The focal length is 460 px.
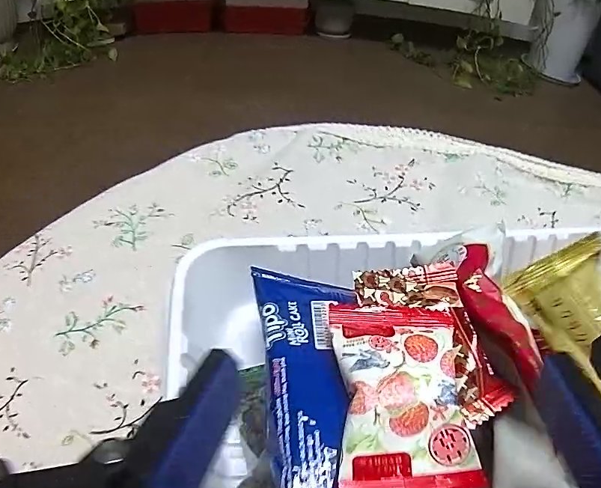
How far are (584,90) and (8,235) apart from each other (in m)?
2.500

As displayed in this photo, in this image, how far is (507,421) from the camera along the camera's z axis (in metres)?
0.153

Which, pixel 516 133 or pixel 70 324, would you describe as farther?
pixel 516 133

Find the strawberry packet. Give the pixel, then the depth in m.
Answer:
[412,415], 0.148 m

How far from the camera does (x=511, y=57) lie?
6.213 feet

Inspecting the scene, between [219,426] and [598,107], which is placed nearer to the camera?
[219,426]

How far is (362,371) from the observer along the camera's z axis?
0.159m

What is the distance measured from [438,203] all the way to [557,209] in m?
0.109

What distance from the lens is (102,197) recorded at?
0.325 metres

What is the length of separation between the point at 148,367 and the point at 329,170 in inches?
7.96

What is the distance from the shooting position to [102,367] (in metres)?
0.232

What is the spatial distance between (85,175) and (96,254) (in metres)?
1.108

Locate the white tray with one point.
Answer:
(193, 280)

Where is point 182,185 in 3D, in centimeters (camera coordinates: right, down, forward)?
(-8.9, -4.2, 33.8)

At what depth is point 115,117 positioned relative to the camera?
1.470 m

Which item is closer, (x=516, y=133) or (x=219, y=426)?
(x=219, y=426)

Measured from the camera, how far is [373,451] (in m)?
0.140

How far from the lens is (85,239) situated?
11.64 inches

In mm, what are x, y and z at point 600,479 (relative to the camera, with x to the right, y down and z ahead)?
(51, 43, 61)
